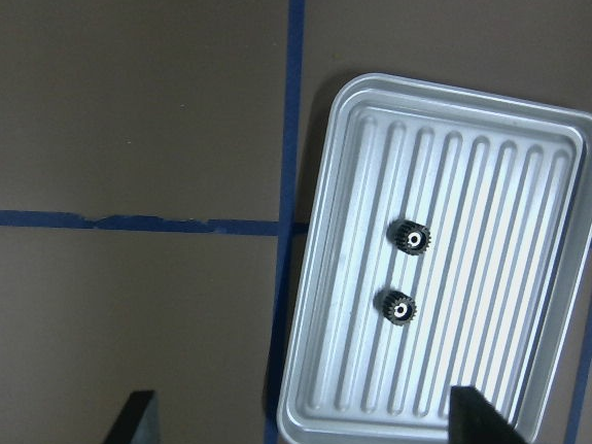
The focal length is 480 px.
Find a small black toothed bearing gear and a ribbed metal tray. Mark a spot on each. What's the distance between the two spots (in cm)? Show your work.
Small black toothed bearing gear: pixel (401, 311), depth ≈ 33.0 cm
Ribbed metal tray: pixel (485, 169), depth ≈ 32.7 cm
Gap across the image ≈ 11.3 cm
Depth gap = 33.0 − 32.7 = 0.3 cm
Straight-line distance = √(gap across the image² + depth gap²) = √(11.3² + 0.3²) = 11.3 cm
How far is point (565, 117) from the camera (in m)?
0.324
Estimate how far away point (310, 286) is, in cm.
32.8
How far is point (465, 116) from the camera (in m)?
0.320
